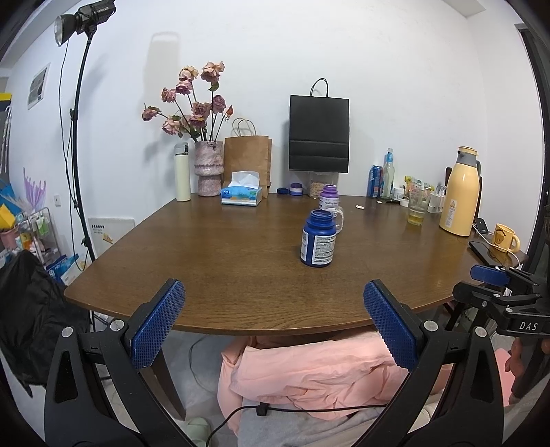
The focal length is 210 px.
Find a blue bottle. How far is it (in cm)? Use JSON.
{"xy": [318, 239], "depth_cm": 36.6}
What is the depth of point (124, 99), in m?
0.773
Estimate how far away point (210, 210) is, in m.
0.704
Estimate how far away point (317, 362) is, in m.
0.235
